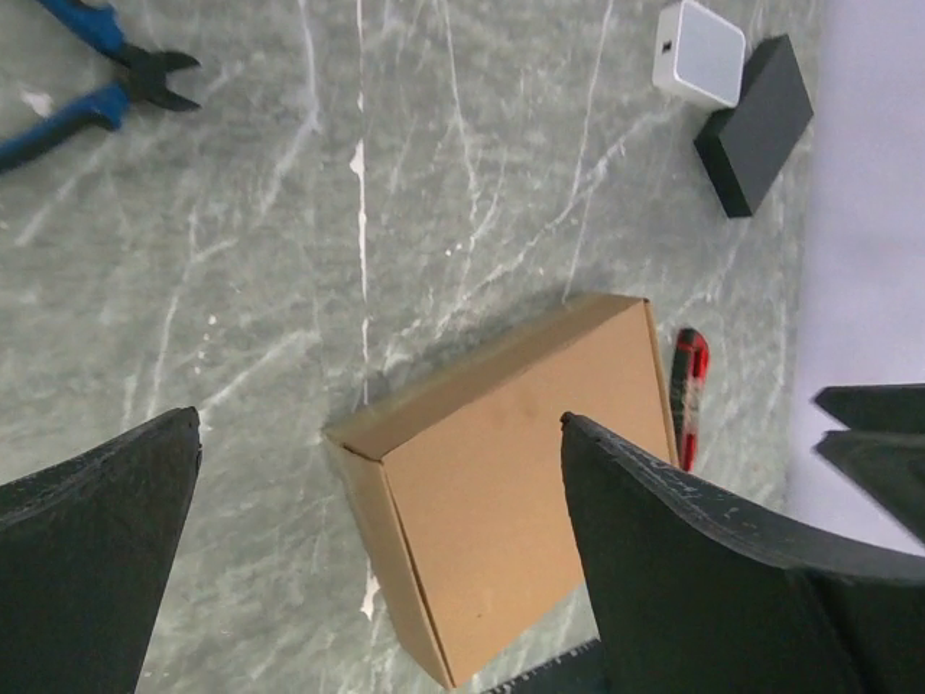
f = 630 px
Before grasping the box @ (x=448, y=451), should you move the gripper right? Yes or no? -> Yes.
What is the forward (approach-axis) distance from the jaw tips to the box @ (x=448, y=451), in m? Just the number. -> 0.114
